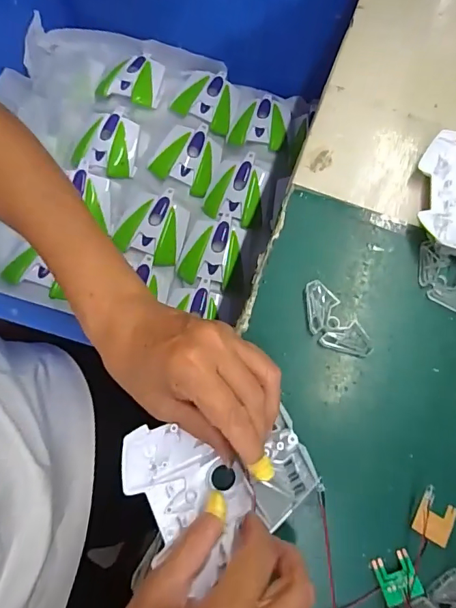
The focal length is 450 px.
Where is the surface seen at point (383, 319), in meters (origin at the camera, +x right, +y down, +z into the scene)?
(0.122, 0.012, 0.337)

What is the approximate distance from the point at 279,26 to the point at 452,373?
1.672ft

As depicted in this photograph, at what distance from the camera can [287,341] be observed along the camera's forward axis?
337 millimetres

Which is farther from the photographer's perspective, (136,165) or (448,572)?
(136,165)

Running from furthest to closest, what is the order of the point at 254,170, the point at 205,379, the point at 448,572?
the point at 254,170 → the point at 448,572 → the point at 205,379

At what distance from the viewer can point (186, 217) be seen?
634 mm

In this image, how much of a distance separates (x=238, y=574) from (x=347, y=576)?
4.08 inches

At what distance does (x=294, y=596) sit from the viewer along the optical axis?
242 millimetres

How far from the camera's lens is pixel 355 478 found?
0.315 meters

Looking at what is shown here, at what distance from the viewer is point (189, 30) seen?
63.6 cm

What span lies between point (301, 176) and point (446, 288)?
0.150 metres

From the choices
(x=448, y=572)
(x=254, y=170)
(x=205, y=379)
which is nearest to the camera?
(x=205, y=379)

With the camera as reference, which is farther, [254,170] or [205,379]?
[254,170]

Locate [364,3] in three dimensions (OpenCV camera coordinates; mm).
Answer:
(135, -299, 403)

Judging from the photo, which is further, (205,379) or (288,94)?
(288,94)

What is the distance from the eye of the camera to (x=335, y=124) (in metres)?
0.375

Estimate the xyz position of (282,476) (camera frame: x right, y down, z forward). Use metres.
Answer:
(0.038, 0.113, 0.306)

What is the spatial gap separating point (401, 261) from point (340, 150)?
0.111m

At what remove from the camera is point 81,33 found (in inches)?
27.75

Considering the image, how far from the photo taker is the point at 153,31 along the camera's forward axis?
0.655m

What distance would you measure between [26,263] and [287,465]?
446 mm

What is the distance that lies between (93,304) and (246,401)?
0.389ft

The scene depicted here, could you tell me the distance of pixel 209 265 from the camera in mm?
603
